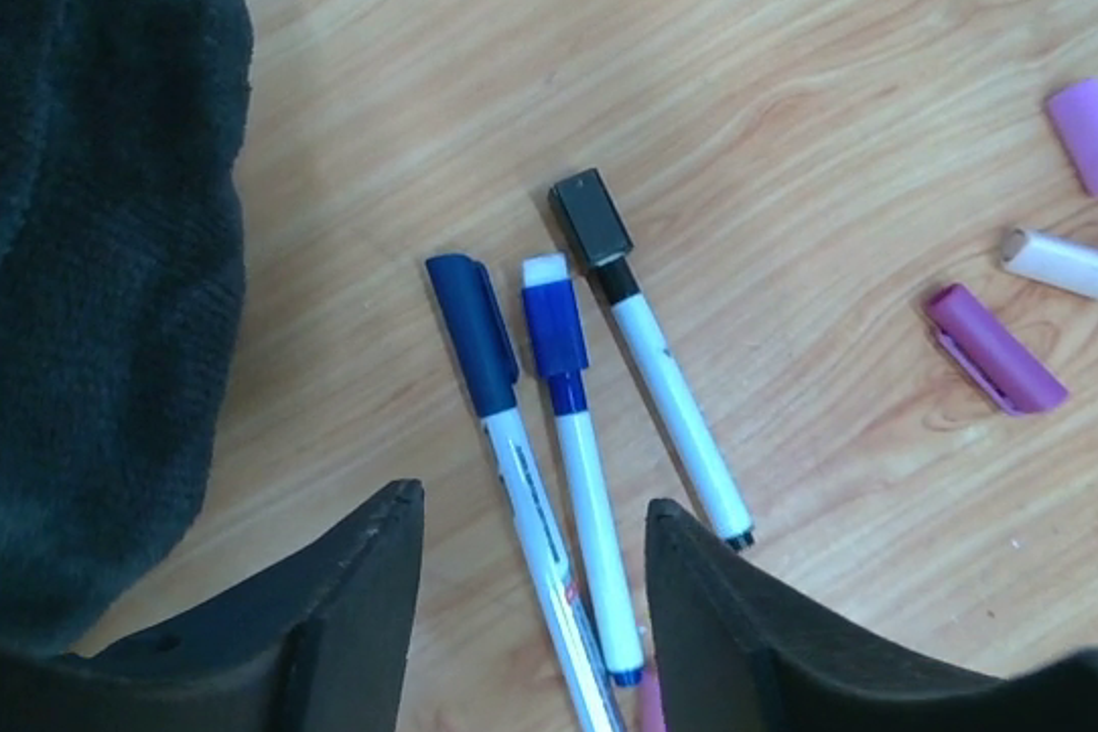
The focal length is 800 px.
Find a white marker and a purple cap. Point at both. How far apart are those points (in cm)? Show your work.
White marker: at (583, 201), depth ~ 19.7 cm
Purple cap: at (1086, 124), depth ~ 21.1 cm
Difference in the image plane ~ 13.9 cm
Depth difference = 21.1 - 19.7 = 1.4 cm
Total distance = sqrt(difference in the image plane**2 + depth difference**2) = sqrt(13.9**2 + 1.4**2) = 14.0 cm
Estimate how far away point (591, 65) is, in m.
0.21
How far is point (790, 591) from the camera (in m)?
0.10
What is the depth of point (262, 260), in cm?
20.4
